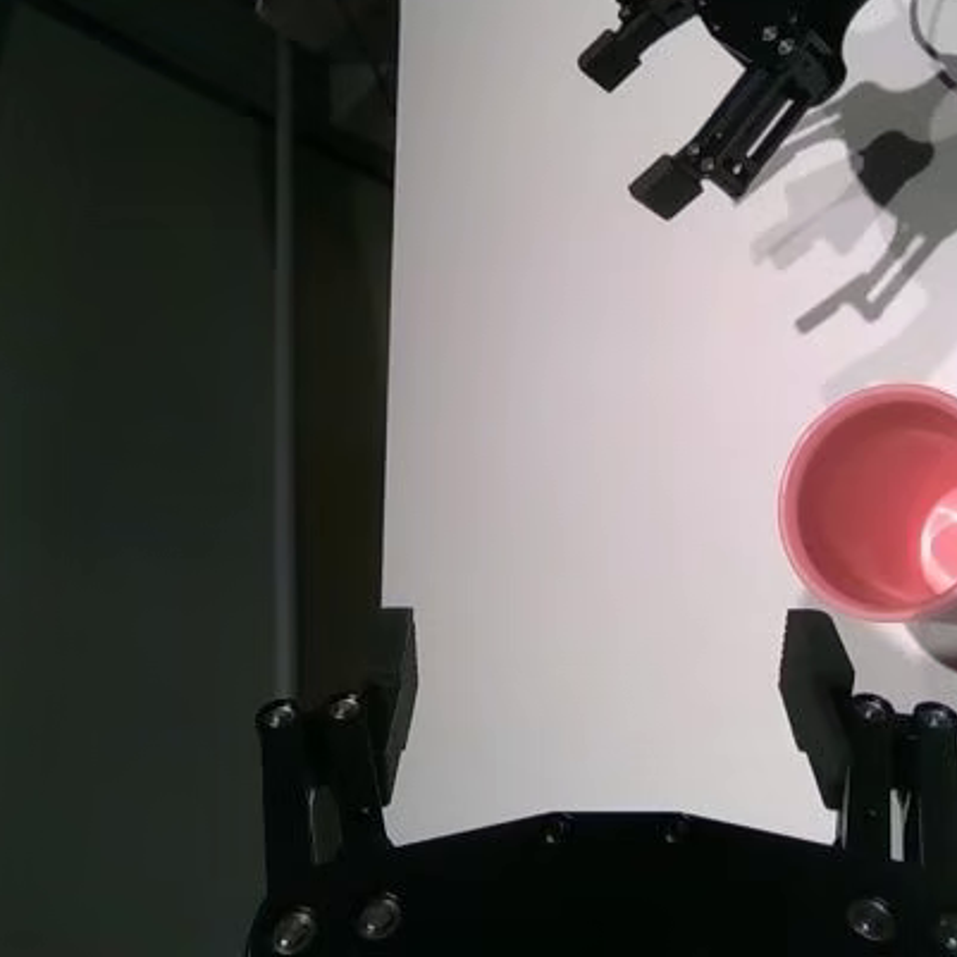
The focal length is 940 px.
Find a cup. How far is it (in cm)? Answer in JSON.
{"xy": [917, 540], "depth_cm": 32.7}
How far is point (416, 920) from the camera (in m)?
0.101
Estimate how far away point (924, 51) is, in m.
0.395
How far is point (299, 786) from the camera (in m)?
0.137
